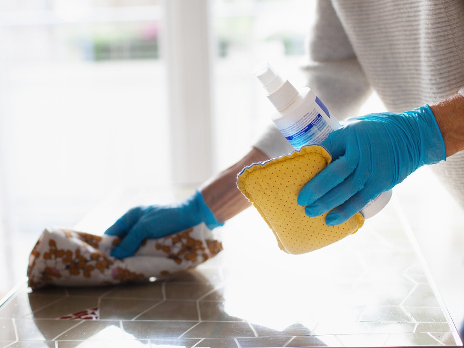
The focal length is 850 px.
> Work out how far the white plastic bottle @ (304, 120) is from the camera's viewpoint. In cm, please.
93.7 cm, roughly.
> Work out how far the yellow sponge cloth @ (283, 199) is from the camera's viewpoint. In cm, please.
93.7 cm, roughly.
> Work out how far the bottle cap is from the camera's viewpoint. In cm, please.
94.0 cm, roughly.
